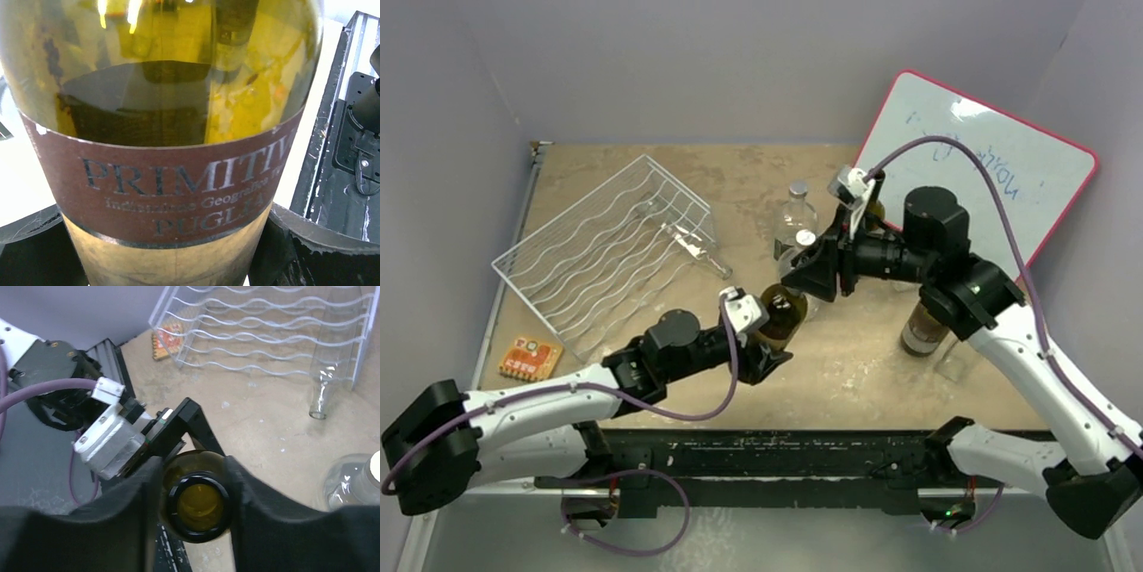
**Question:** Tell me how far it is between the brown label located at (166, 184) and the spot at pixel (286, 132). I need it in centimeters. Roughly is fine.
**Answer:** 3 centimeters

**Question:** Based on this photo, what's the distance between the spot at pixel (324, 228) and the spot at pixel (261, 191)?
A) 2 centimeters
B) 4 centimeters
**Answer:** B

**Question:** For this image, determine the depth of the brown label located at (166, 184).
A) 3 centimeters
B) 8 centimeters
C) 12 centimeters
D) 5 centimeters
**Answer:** D

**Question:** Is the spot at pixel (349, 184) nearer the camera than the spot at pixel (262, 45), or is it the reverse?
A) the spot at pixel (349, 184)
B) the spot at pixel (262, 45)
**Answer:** B

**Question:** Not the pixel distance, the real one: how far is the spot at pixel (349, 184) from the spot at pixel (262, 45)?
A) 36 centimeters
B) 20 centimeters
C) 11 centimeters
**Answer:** A

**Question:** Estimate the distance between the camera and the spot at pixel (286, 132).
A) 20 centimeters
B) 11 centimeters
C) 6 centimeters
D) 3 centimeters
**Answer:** C

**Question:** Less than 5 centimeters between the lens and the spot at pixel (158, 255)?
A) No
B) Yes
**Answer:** A

